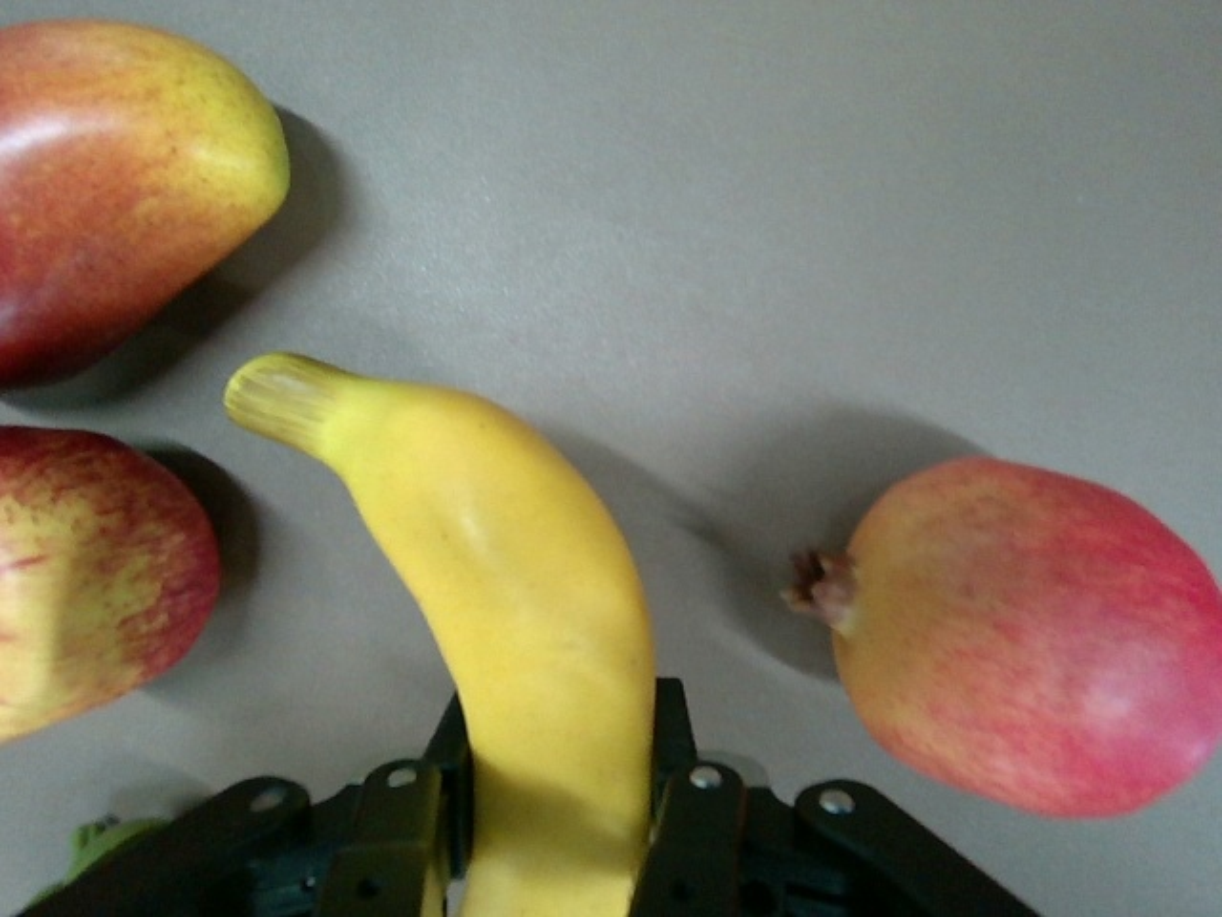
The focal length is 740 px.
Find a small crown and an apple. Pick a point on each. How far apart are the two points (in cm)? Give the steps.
Small crown: at (823, 587), depth ~ 15.9 cm
Apple: at (86, 583), depth ~ 15.3 cm
Offset in the image plane ~ 15.5 cm
Depth offset = 15.9 - 15.3 = 0.6 cm
Total distance = sqrt(offset in the image plane**2 + depth offset**2) = sqrt(15.5**2 + 0.6**2) = 15.5 cm
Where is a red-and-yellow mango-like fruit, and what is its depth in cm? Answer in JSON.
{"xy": [115, 172], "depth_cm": 15.2}
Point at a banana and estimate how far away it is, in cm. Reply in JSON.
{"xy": [518, 575], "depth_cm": 12.1}
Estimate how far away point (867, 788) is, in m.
0.114
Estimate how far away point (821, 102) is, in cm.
19.0
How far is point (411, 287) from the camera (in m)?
0.198
